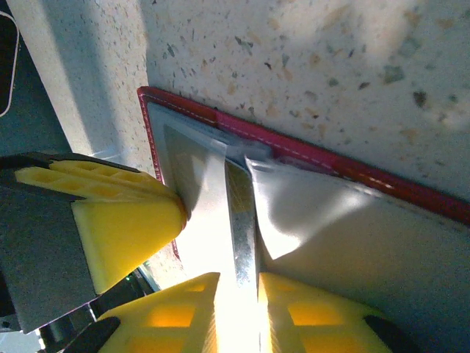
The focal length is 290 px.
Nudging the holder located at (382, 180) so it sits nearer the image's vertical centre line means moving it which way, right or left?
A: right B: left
B: left
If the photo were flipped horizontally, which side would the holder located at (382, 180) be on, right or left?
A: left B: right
A: left
